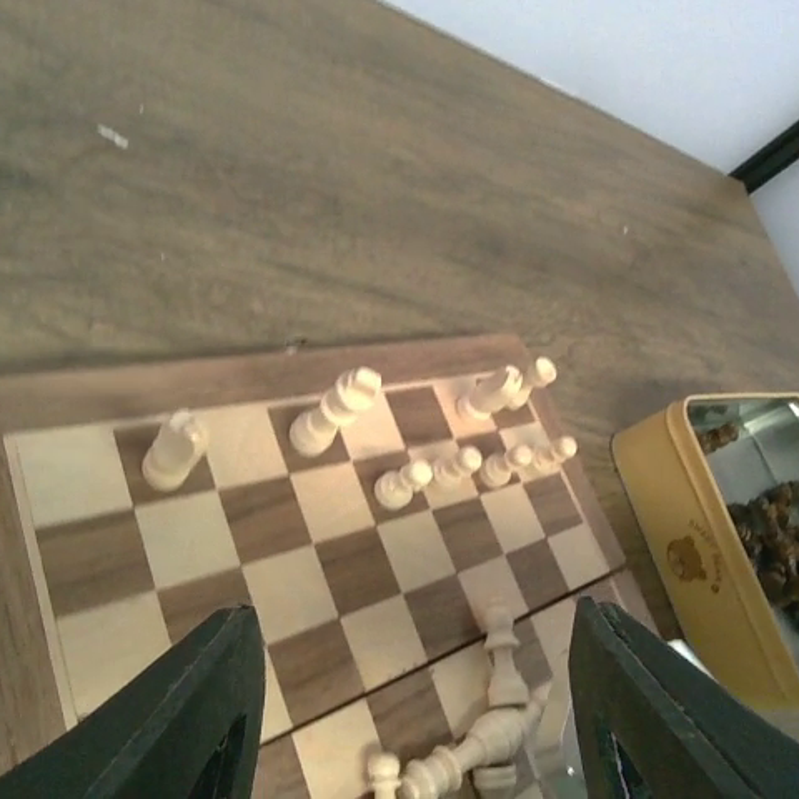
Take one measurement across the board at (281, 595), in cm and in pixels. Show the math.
True span ≈ 15.4 cm
Edges: (259, 356), (296, 752)
Span in pixels = sqrt((296 - 259)^2 + (752 - 356)^2) = 398 px
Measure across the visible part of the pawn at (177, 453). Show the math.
True span ≈ 1.5 cm
Edges: (156, 439), (194, 465)
Span in pixels = sqrt((194 - 156)^2 + (465 - 439)^2) = 46 px
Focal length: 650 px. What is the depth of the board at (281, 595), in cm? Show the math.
Distance = focal length * true span / span in pixels = 650 * 15.4 / 398 = 25.2 cm
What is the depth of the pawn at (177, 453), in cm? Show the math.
Distance = focal length * true span / span in pixels = 650 * 1.5 / 46 = 21.2 cm
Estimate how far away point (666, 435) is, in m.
0.392
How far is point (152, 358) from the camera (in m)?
0.281
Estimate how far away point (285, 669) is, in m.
0.228
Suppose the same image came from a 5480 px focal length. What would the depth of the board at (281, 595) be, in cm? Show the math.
Distance = focal length * true span / span in pixels = 5480 * 15.4 / 398 = 212.0 cm
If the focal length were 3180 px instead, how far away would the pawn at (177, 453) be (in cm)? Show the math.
Distance = focal length * true span / span in pixels = 3180 * 1.5 / 46 = 103.7 cm
